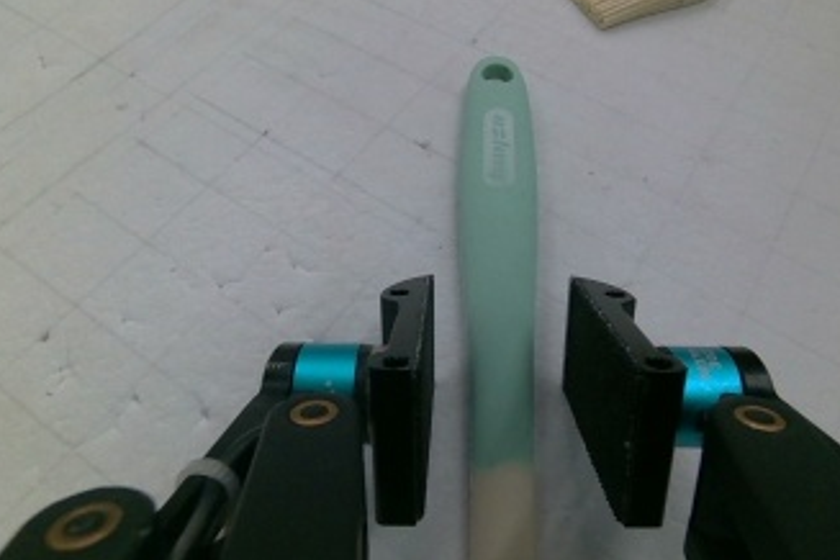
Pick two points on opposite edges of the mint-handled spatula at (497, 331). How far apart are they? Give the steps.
Physical span: about 1.3 cm
Opposite edges: (466, 331), (533, 331)
Apparent span = 533 - 466 = 67 px
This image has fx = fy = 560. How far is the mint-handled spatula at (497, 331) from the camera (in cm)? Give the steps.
Distance from the camera = focal length * physical span / apparent span = 560 * 1.3 / 67 = 10.9 cm
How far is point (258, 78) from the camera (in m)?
0.150
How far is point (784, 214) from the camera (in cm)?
13.1
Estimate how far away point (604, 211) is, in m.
0.131
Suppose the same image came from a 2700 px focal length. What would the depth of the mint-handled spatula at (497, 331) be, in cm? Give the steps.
Distance from the camera = focal length * physical span / apparent span = 2700 * 1.3 / 67 = 52.4 cm
